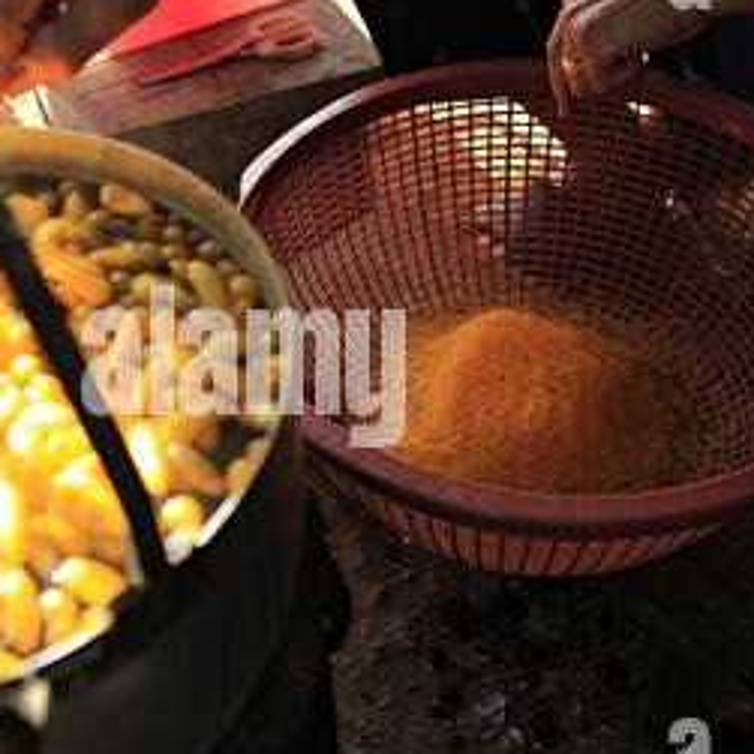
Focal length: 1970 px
<question>Where along the depth axis is the metal utensil at (x=250, y=46), counting from the camera, in m? Digits only.</question>
<answer>1.86</answer>
